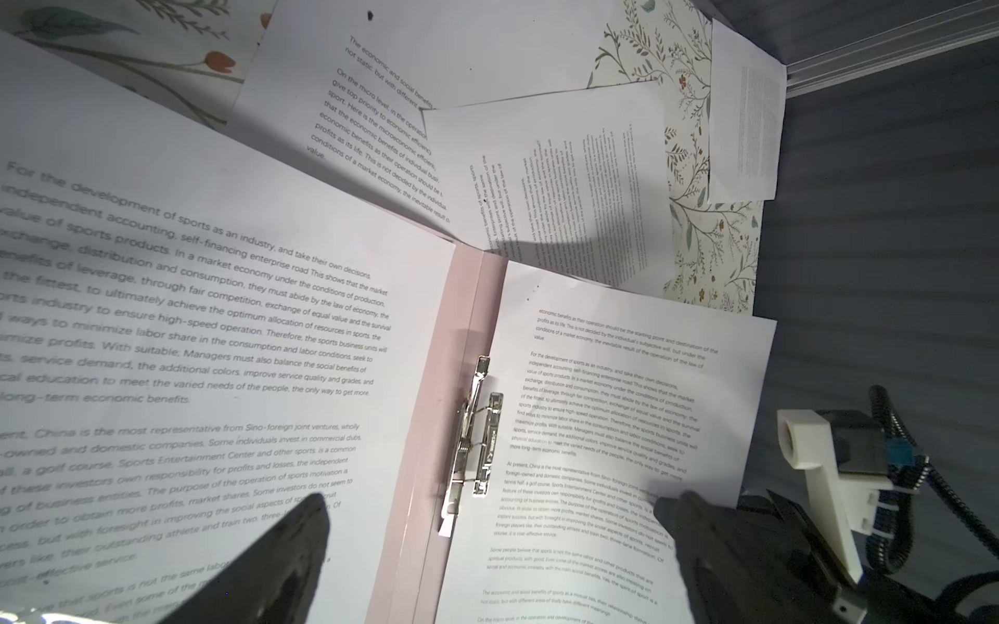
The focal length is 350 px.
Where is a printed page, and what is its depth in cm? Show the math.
Location: (626, 378)
Edges: (497, 447), (737, 496)
Size in the image = √((737 - 497)² + (496 - 447)²) = 245 px
True size ≈ 20.3 cm
Depth = focal length × true size / size in the image = 350 × 20.3 / 245 = 29.0 cm
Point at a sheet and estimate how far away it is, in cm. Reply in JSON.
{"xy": [747, 72], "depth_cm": 51.5}
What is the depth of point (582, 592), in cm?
28.2
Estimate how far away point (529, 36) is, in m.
0.271
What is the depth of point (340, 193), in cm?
20.0
